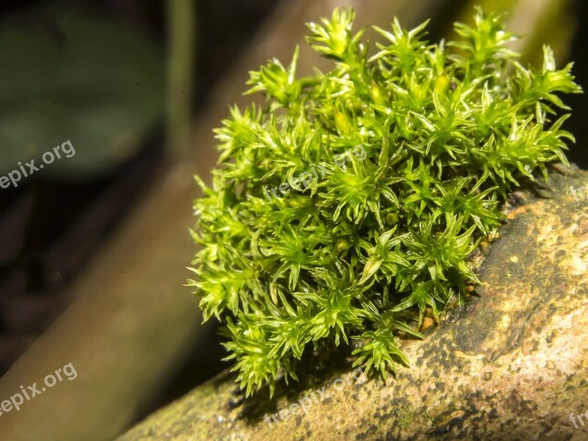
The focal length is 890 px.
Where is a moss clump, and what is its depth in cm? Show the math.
Location: (366, 188)
Endpoints: (225, 329), (545, 47)
Apparent size = √((545 − 225)² + (329 − 47)²) = 427 px
Real size ≈ 2.5 cm
Distance = focal length × real size / apparent size = 890 × 2.5 / 427 = 5.2 cm
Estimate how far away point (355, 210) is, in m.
0.049
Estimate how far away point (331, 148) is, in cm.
5.3
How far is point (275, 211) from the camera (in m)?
0.053
